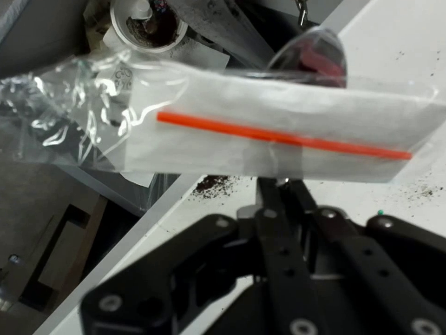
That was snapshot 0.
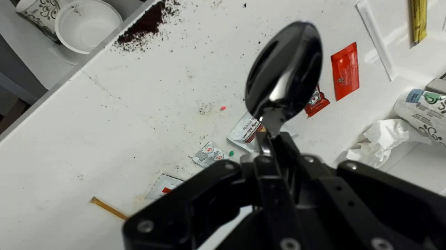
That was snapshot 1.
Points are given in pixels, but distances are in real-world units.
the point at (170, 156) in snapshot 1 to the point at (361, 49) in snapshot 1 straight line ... 0.326 m
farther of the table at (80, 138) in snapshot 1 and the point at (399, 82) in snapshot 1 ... the point at (399, 82) in snapshot 1
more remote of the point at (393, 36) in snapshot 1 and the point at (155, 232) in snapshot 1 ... the point at (393, 36) in snapshot 1
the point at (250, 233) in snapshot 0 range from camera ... 0.123 m
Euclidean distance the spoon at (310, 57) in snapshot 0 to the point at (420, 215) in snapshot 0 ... 0.244 m
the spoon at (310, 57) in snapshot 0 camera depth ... 0.135 m
